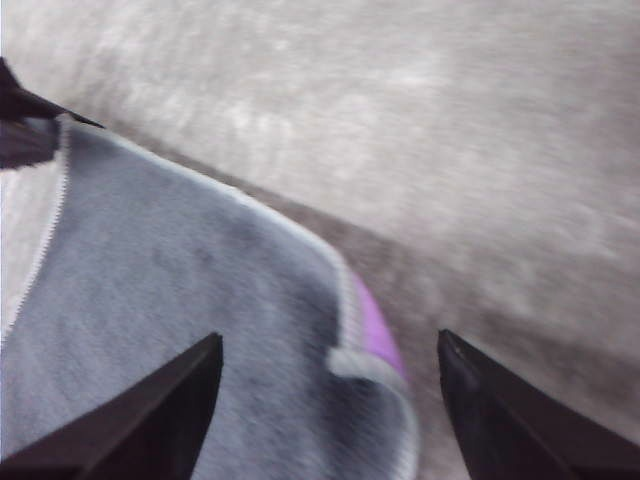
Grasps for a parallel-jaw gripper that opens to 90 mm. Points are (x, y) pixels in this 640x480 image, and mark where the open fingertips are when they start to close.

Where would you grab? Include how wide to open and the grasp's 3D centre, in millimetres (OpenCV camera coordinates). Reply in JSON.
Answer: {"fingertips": [[332, 312], [399, 256]], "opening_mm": 29, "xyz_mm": [12, 15, 144]}

